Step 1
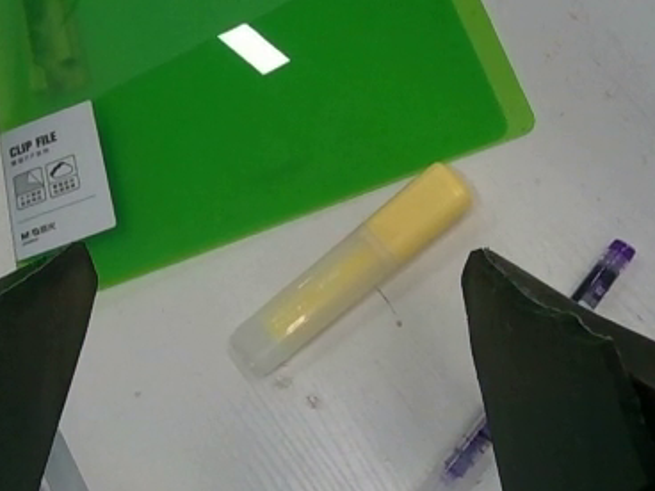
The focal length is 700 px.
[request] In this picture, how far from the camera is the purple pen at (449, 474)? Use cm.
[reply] Approximately 27.7 cm.
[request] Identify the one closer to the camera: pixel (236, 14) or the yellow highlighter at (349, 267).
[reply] The yellow highlighter at (349, 267) is closer to the camera.
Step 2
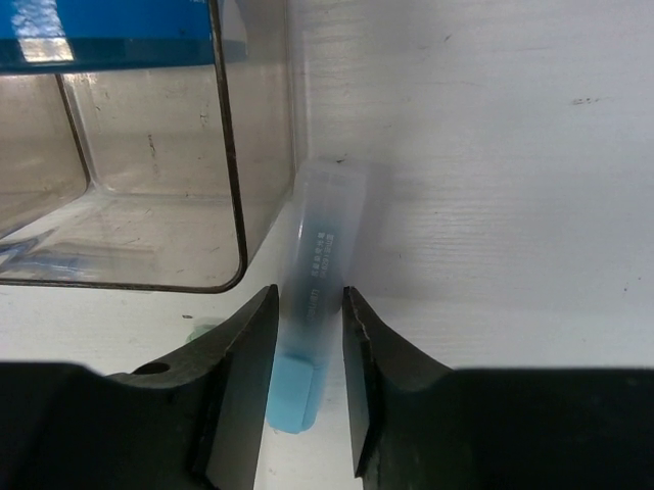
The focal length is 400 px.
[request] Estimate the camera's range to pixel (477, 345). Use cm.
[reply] It's 15.9 cm away.
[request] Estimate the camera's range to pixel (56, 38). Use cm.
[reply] 6.9 cm.
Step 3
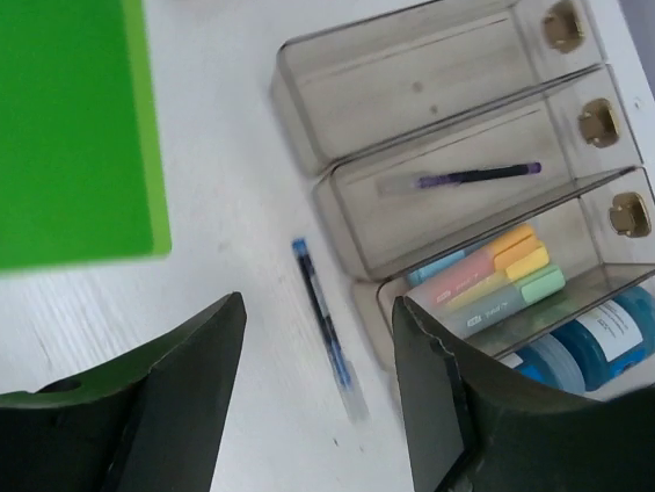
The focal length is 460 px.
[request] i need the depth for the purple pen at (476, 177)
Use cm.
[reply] The camera is 36.0 cm from the purple pen at (476, 177).
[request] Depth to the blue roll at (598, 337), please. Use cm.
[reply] Around 31.4 cm.
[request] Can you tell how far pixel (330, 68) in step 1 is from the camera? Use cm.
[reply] That's 32.6 cm.
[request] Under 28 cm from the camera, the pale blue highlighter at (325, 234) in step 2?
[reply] Yes.
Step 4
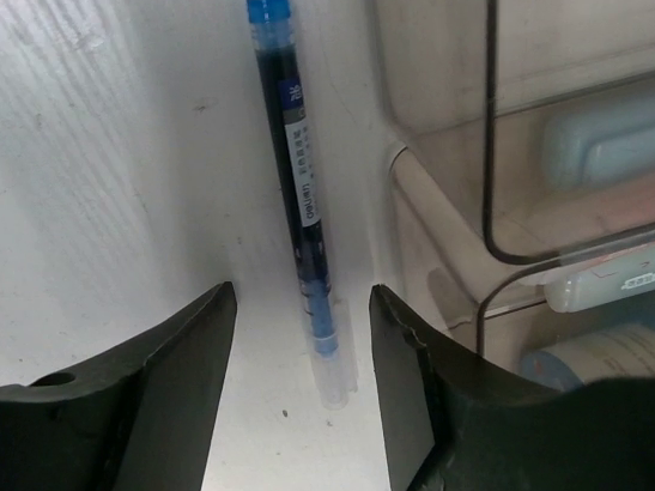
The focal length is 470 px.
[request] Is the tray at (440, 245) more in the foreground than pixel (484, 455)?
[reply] No.
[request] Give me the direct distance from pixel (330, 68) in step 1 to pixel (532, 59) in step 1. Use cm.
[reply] The distance is about 9.2 cm.
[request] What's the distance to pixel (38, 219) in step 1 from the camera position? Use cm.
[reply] I'd say 33.2 cm.
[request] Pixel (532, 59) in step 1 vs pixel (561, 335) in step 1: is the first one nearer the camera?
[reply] No.
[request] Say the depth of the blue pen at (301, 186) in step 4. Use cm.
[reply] I'd say 12.4 cm.
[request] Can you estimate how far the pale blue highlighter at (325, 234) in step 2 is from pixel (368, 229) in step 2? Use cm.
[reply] Around 1.6 cm.
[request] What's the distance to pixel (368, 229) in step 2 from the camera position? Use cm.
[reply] I'd say 14.2 cm.
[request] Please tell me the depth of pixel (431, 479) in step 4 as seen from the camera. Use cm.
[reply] Somewhere near 7.0 cm.
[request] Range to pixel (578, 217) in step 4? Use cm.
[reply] Approximately 13.4 cm.
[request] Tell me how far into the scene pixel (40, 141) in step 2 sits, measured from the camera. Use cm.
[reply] Around 14.2 cm.
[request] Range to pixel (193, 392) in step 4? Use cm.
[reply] Looks like 9.9 cm.
